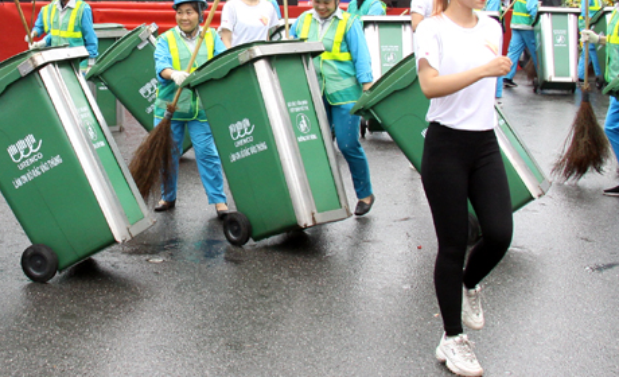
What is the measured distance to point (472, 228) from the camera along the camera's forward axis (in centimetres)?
671

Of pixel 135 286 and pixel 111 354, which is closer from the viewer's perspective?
pixel 111 354

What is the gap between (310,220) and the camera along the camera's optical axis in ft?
20.3

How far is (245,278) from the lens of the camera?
227 inches

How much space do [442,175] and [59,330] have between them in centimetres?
198

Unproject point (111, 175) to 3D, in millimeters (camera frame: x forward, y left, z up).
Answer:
(5634, 1138, 71)

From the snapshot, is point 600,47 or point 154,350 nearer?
point 154,350

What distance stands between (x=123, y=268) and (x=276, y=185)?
1.07 metres

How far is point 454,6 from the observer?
4.38 m

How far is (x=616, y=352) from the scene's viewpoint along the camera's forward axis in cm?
475

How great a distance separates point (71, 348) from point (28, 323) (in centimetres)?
43

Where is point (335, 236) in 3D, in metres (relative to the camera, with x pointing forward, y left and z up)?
(6.80, -0.17, -0.32)

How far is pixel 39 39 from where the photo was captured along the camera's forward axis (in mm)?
9450

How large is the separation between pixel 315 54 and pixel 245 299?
1757 mm

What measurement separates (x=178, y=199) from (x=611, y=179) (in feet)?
12.5

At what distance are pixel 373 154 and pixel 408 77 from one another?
148 inches

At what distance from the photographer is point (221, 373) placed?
433 centimetres

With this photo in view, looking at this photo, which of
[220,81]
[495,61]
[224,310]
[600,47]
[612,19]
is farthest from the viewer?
[600,47]

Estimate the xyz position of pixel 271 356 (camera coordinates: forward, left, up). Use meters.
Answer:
(4.55, 0.18, -0.75)

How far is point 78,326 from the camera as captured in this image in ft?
16.0

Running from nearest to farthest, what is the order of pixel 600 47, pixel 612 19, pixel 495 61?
pixel 495 61
pixel 612 19
pixel 600 47

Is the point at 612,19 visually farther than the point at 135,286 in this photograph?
Yes

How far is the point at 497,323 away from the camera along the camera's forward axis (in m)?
5.09
